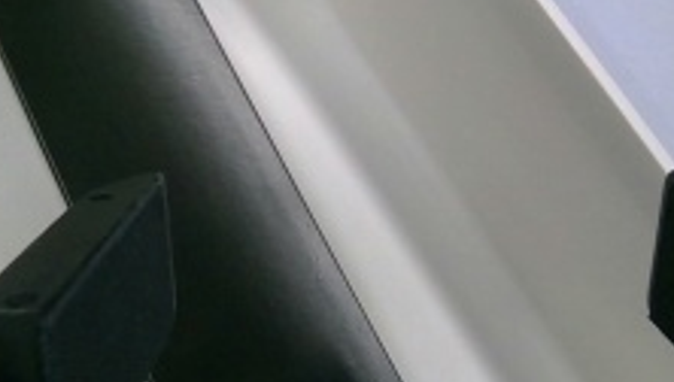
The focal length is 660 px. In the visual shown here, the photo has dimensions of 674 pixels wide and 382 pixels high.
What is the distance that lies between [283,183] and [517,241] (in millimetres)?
95

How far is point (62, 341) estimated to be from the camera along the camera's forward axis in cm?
6.7

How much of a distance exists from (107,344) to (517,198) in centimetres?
15.6

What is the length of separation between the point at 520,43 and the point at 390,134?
6.7 cm

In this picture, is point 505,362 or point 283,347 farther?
point 505,362

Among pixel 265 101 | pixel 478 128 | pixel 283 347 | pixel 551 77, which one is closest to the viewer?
pixel 283 347

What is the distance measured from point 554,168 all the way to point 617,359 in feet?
0.209

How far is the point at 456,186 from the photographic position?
22.8 cm

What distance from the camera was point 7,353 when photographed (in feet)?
0.211

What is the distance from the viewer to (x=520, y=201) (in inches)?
8.16

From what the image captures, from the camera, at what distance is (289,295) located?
14.8cm

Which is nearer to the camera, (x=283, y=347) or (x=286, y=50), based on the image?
(x=283, y=347)

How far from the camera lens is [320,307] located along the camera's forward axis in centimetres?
14.9

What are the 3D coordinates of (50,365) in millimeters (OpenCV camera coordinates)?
(-28, 17, 65)

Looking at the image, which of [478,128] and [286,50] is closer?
[478,128]

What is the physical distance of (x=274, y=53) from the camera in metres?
0.236

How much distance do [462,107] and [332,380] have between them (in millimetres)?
103

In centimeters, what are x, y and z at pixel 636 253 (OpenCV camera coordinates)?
(8.3, 1.7, 18.0)

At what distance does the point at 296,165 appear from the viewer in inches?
8.84

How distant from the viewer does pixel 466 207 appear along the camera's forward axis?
229 mm

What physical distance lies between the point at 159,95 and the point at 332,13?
0.104 m

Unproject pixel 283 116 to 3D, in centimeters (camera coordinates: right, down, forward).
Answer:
(-1.8, -2.6, 22.9)

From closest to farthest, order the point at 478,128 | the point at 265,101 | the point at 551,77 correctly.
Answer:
the point at 551,77 < the point at 478,128 < the point at 265,101
